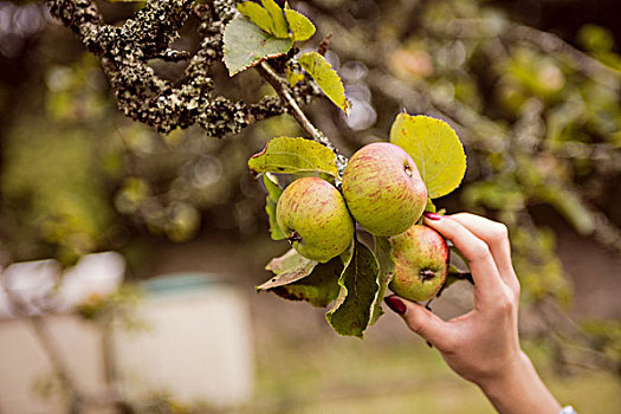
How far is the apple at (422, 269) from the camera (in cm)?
61.2
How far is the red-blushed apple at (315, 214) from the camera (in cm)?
53.4
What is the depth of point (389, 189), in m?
0.536
